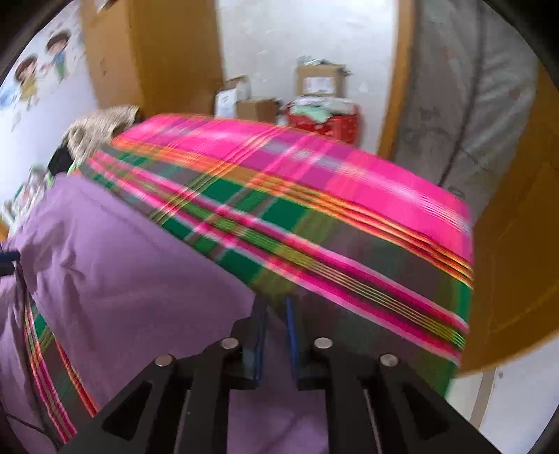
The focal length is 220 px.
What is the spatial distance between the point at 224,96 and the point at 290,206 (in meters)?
1.179

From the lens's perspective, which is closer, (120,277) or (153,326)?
(153,326)

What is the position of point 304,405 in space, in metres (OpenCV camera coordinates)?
(0.014, 0.083, 0.089)

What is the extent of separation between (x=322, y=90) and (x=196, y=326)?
3.137ft

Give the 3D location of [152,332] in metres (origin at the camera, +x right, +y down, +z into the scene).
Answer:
(-0.085, 0.059, 0.119)

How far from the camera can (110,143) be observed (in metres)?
0.382

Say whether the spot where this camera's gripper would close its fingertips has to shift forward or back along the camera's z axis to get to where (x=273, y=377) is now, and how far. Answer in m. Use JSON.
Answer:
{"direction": "back", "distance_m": 0.030}

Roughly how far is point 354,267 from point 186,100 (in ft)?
3.950

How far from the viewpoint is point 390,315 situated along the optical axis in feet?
0.424

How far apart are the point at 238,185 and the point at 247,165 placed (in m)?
0.040

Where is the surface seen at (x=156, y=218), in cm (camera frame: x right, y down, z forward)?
(-12.5, -2.8, 19.7)

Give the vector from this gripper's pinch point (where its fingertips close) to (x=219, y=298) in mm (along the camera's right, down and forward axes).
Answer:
(-39, -2, 5)

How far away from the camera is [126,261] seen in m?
0.157

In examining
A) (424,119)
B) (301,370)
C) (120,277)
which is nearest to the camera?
(301,370)

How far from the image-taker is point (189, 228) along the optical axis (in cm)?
18.6

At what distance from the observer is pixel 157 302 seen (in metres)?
0.133

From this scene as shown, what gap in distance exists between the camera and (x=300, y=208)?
0.196 m

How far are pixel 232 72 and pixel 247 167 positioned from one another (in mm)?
1211

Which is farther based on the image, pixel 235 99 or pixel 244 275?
pixel 235 99

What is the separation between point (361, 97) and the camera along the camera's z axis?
0.758 m

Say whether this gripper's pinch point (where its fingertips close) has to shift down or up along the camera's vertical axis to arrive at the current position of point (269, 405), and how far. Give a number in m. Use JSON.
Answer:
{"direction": "down", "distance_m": 0.047}

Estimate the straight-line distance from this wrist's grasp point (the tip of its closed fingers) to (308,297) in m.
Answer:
0.024

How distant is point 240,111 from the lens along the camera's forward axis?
87.7cm

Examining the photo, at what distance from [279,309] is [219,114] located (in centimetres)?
126.9

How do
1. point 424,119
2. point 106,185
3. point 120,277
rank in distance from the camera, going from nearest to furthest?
1. point 120,277
2. point 106,185
3. point 424,119

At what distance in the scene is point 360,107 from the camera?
79.6 cm
